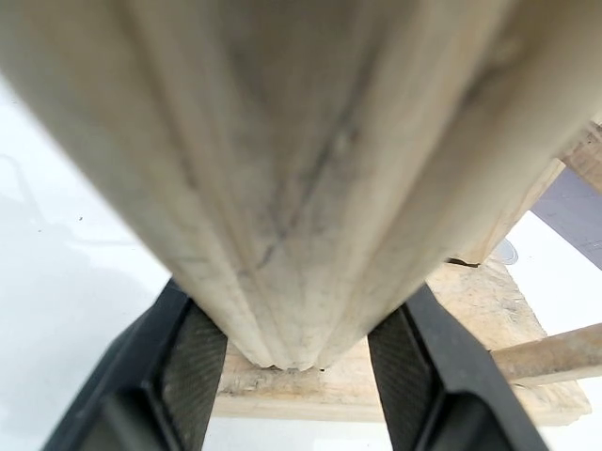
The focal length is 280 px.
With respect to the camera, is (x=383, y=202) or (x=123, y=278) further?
(x=123, y=278)

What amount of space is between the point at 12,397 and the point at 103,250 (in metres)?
0.080

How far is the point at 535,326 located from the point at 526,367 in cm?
5.6

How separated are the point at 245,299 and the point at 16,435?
0.119 m

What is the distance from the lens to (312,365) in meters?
0.102

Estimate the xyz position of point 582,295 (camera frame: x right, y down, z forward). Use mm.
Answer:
(249, 48, 249)

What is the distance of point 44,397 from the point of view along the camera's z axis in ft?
0.370

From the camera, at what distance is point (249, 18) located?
0.096ft

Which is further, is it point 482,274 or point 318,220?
point 482,274

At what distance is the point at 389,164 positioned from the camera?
4.1 centimetres

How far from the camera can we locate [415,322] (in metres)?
0.062

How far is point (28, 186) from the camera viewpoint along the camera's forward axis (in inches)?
7.27

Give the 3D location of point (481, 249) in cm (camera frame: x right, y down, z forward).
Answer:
(10.9, 0.5, 17.1)

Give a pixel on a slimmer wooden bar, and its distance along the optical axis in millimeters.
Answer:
[550,352], 108 millimeters

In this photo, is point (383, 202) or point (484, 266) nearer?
point (383, 202)

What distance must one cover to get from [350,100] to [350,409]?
11.0cm

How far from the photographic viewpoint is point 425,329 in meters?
0.061

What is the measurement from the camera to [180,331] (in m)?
0.060

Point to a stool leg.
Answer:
(283, 179)

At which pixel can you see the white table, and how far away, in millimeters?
[56,244], 161 millimeters

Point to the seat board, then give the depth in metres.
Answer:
(475, 301), 0.160 metres
